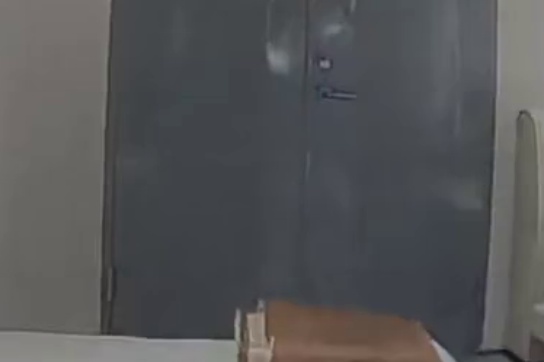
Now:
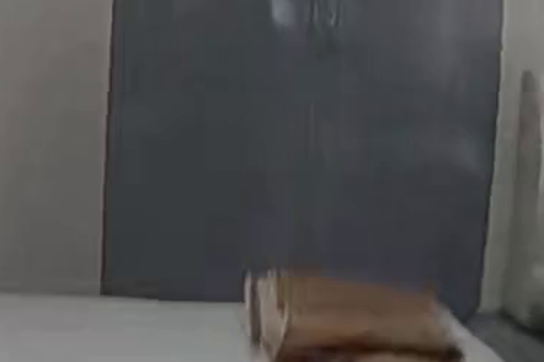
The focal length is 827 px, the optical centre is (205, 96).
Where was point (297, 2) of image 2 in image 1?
[292, 47]
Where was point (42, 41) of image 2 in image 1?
[39, 89]
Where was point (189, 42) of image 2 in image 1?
[185, 89]
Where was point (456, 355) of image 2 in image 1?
out of view
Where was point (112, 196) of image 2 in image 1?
[111, 243]
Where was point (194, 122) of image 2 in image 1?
[191, 168]
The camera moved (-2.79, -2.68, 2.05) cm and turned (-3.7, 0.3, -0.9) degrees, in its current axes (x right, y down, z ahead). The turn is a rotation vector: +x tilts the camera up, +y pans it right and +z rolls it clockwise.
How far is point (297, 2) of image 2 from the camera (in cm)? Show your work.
In image 1: (292, 47)
Lens distortion: small
Without the rotation = (292, 47) rotated by (3.7, -0.3, 0.9) degrees = (289, -5)
Disparity in x = 289 - 297 = -8 px, too small to triangulate
Estimated depth ≈ 294.8 cm
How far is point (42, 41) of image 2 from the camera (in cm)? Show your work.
In image 1: (39, 89)
Lens distortion: small
Without the rotation = (39, 89) rotated by (3.7, -0.3, 0.9) degrees = (35, 33)
Disparity in y = 33 - 41 = -8 px, too small to triangulate
Estimated depth ≈ 287.0 cm
